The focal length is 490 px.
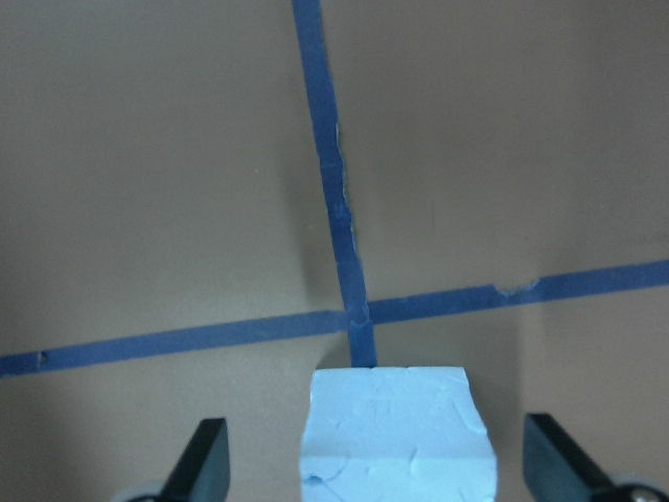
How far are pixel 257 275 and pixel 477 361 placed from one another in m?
0.09

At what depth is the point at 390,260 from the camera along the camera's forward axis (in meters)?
0.19

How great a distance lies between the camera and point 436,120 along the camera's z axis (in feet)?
0.58

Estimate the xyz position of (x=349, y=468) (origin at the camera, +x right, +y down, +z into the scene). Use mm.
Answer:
(4, 64, 143)

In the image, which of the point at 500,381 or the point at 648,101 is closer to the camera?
the point at 648,101

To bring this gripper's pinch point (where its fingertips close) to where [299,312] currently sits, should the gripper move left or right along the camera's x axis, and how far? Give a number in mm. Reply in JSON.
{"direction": "left", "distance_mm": 27}

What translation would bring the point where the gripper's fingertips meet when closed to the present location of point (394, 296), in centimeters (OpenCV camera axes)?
(1.1, -4.0, 3.1)

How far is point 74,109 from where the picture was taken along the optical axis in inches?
7.34

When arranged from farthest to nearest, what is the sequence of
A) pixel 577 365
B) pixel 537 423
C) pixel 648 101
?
pixel 577 365
pixel 648 101
pixel 537 423

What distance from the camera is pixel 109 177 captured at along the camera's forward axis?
191 millimetres

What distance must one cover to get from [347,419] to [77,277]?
0.13 meters

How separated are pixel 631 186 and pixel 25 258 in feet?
0.78

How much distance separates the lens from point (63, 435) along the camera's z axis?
218 millimetres

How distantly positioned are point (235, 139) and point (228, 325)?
0.07 metres

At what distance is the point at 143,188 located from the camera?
191 mm

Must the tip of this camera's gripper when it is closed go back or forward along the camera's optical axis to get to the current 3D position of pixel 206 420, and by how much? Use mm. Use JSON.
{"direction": "back", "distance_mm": 18}

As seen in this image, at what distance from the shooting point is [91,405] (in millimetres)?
214

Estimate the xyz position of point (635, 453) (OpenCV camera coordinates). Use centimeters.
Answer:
(12.1, 8.2, 19.6)

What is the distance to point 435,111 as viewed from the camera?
175 millimetres

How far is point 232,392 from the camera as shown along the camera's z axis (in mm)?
206

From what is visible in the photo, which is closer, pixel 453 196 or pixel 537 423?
pixel 537 423

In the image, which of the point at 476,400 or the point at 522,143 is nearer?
the point at 522,143

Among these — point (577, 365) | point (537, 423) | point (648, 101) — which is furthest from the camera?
point (577, 365)

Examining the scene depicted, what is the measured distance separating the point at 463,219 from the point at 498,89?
4.7 centimetres

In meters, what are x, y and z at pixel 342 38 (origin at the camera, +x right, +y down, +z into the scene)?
(0.002, -0.075, 0.172)

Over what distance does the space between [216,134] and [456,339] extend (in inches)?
4.81

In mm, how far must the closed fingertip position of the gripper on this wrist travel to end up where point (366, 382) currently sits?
28
